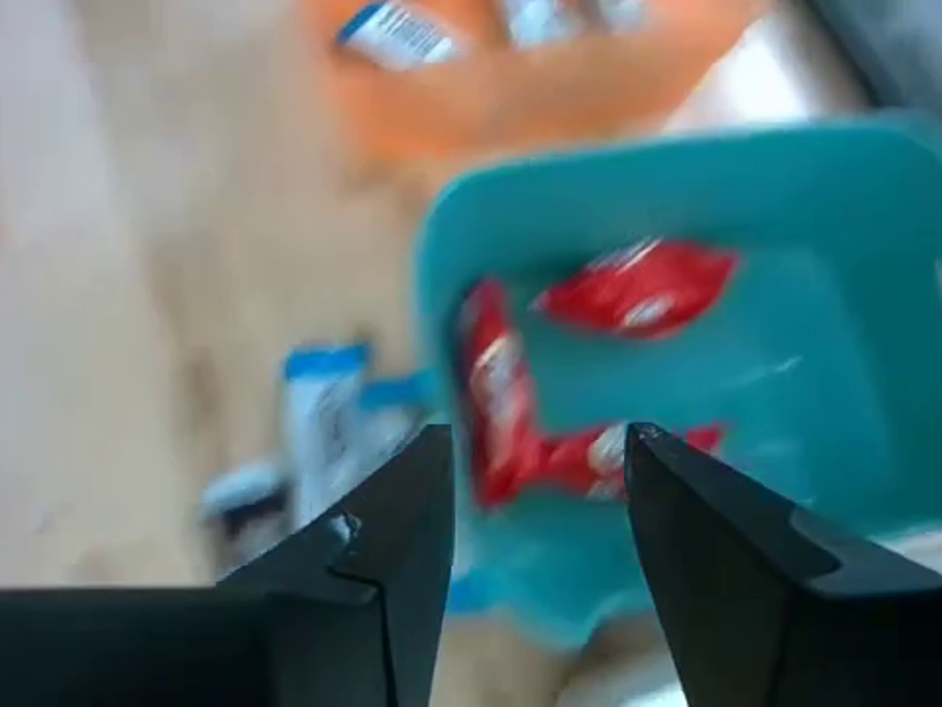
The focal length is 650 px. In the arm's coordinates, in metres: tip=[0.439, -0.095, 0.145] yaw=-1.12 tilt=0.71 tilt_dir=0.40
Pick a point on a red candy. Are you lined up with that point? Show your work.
Red candy: at (640, 293)
Spot straight below the gripper: (507, 531)
Offset right in the picture: about 0.053 m
Offset up in the picture: about 0.090 m
Picture right, in the arm's axes = (cos(yaw), sin(yaw)) = (cos(-1.12), sin(-1.12)) = (0.436, -0.900)
Picture up, in the arm's axes = (-sin(yaw), cos(yaw)) = (0.900, 0.436)
Move = offset right * picture right + offset up * picture up = 0.053 * (0.436, -0.900) + 0.090 * (0.900, 0.436) = (0.104, -0.008) m
Goal = tip + move = (0.439, -0.095) + (0.104, -0.008) = (0.543, -0.103) m
Length of the move = sqrt(0.104^2 + (-0.008)^2) = 0.104 m
Lined up (within 0.02 m)? 0.104 >= 0.02, so no
